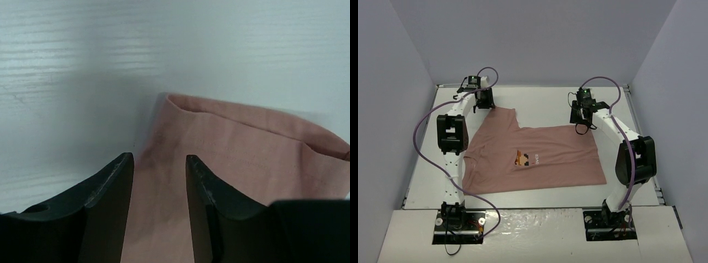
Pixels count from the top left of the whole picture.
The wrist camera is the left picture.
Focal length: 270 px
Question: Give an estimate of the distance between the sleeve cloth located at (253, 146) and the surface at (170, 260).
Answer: My estimate is 0.097 metres.

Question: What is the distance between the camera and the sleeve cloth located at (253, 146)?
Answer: That's 0.175 metres.

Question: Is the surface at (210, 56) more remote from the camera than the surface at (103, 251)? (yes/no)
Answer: yes

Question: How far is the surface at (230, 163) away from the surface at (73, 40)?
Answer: My estimate is 0.117 metres.

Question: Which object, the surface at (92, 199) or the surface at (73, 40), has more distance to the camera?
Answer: The surface at (73, 40) is further away.

